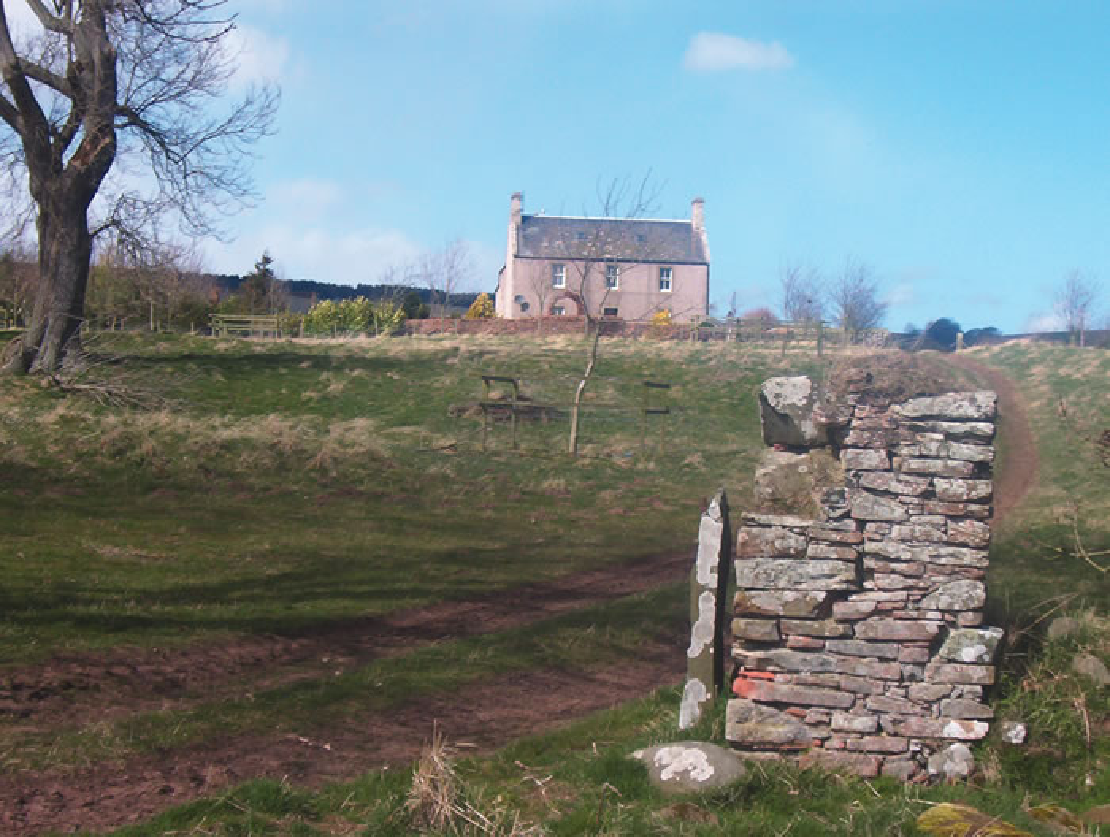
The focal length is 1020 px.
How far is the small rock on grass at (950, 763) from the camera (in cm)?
628.1
